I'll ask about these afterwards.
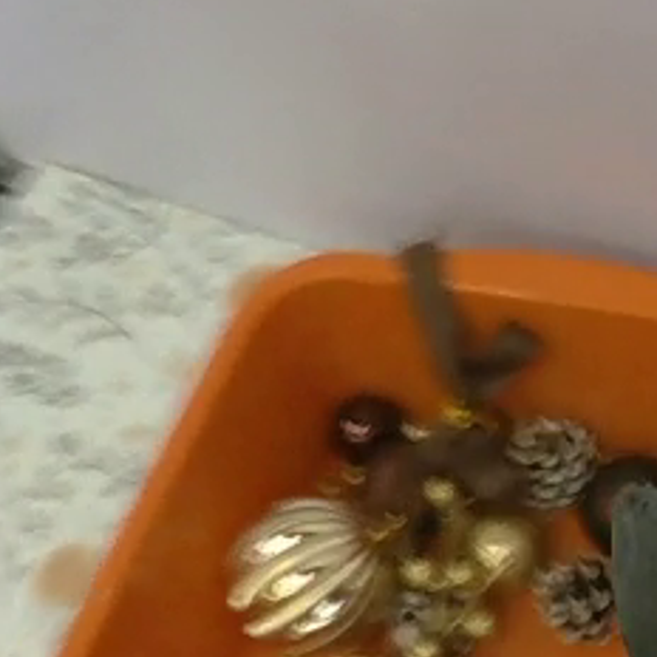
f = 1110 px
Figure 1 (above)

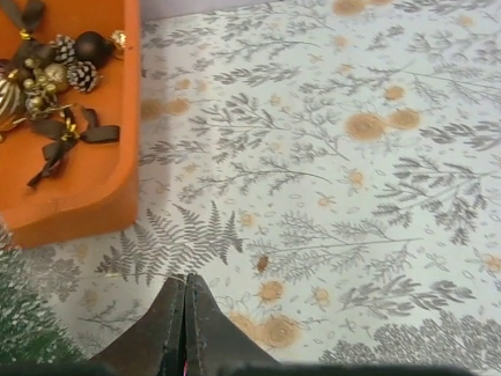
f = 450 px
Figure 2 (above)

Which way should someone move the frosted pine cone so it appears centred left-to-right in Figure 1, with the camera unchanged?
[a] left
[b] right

[a]

